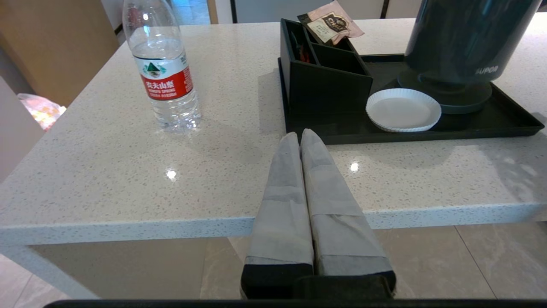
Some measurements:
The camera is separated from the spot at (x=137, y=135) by 0.41 m.
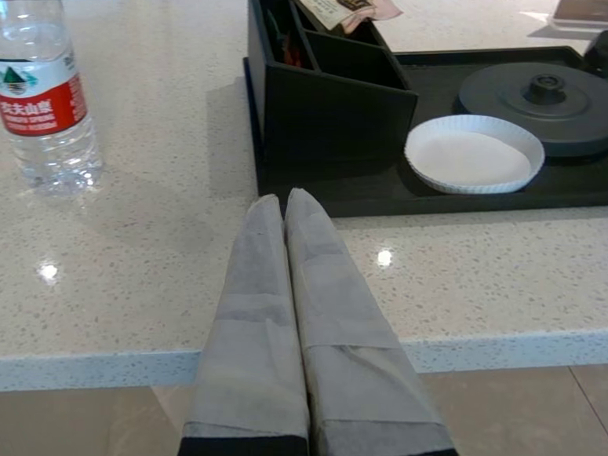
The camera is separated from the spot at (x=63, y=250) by 0.35 m.
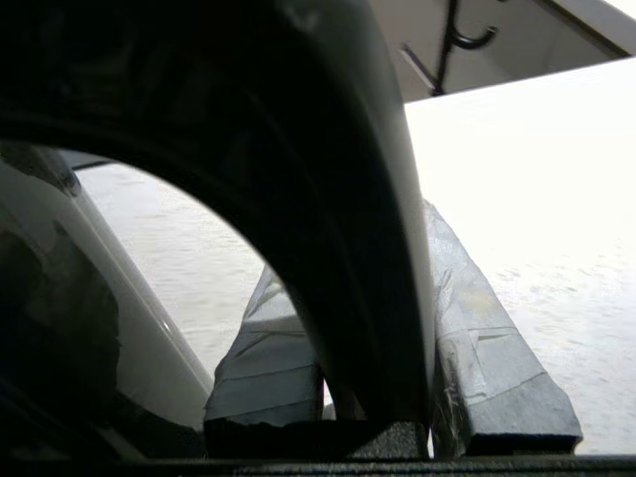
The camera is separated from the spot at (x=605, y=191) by 0.34 m.
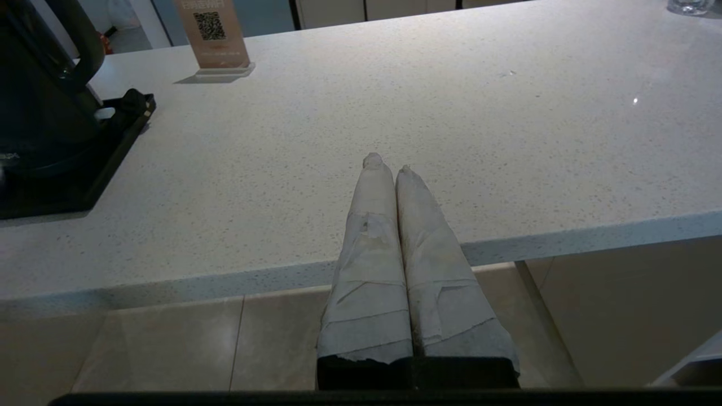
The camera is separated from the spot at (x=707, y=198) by 0.31 m.
